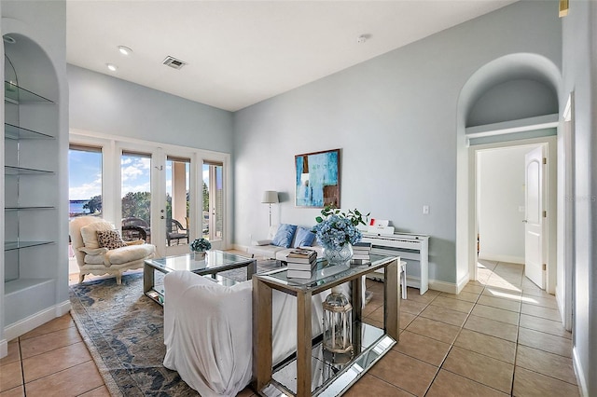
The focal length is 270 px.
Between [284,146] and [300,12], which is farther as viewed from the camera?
[284,146]

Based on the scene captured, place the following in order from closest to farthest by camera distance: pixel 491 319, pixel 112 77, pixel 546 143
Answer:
pixel 491 319 < pixel 546 143 < pixel 112 77

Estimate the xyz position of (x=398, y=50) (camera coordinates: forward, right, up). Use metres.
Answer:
(3.88, 1.44, 2.13)

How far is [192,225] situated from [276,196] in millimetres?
2041

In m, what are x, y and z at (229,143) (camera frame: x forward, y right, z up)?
(6.51, -1.68, 1.34)

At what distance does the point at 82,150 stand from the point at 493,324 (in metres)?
6.17

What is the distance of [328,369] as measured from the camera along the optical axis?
1.89m

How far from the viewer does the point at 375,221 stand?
3998mm

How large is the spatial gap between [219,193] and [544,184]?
19.2ft

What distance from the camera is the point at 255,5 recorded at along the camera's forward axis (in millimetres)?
2980

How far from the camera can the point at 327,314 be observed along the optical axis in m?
2.23

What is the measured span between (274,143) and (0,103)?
157 inches

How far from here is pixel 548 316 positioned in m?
2.79

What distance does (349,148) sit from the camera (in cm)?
444

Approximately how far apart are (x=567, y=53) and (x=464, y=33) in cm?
127

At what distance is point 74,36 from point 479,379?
563 cm

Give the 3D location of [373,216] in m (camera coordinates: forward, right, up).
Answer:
(4.16, 1.16, -0.28)

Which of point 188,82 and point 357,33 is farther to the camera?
point 188,82

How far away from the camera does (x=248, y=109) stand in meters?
6.20

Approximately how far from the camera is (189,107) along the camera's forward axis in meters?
5.76

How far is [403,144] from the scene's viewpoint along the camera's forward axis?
384 centimetres

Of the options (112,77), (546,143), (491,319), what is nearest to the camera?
(491,319)
